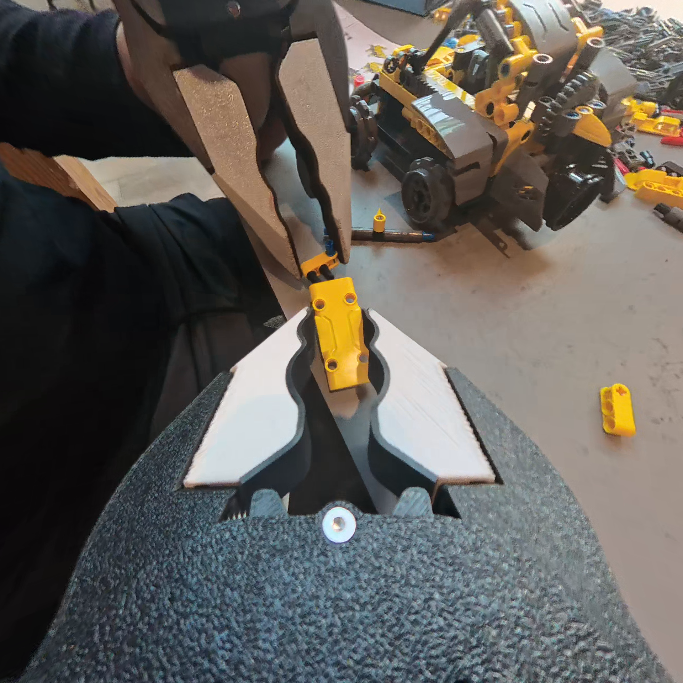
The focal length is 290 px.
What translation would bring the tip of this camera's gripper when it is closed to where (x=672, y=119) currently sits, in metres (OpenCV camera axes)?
(0.260, -0.161, 0.073)

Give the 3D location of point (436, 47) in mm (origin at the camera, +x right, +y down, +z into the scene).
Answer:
(53, -166, 162)

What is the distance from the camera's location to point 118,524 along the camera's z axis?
2.17 inches

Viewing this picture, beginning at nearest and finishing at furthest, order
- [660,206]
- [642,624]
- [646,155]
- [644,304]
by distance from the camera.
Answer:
[642,624] < [644,304] < [660,206] < [646,155]

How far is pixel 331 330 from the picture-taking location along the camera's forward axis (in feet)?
0.476

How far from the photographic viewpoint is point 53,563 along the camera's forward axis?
216 millimetres

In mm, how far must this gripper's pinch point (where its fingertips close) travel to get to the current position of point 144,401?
193

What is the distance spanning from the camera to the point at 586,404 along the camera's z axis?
0.462 ft

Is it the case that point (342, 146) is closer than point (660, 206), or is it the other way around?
point (342, 146)

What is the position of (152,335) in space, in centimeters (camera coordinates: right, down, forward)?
(-16.7, -0.5, 25.2)

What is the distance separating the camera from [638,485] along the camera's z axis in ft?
0.411

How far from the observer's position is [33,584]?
0.722 feet

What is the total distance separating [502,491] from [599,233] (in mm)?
211

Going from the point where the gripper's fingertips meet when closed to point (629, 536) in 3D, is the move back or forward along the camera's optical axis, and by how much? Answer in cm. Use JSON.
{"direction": "back", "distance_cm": 3.5}

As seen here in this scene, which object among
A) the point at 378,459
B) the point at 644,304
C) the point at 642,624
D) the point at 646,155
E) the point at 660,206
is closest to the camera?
the point at 378,459

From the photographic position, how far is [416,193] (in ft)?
0.584

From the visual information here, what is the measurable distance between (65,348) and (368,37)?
0.413m

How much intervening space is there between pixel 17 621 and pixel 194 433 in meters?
0.359

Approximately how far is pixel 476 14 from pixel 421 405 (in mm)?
190

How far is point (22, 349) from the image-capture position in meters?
0.163

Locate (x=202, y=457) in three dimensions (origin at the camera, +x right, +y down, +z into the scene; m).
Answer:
(-0.033, 0.027, 0.067)

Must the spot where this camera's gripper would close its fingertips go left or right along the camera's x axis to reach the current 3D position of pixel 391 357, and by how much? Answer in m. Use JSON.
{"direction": "right", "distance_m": 0.018}

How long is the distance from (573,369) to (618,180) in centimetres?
15.8

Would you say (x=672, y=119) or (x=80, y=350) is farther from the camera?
(x=672, y=119)

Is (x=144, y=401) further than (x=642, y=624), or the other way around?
(x=144, y=401)

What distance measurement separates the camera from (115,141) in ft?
0.773

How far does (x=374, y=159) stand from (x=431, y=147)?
0.182 ft
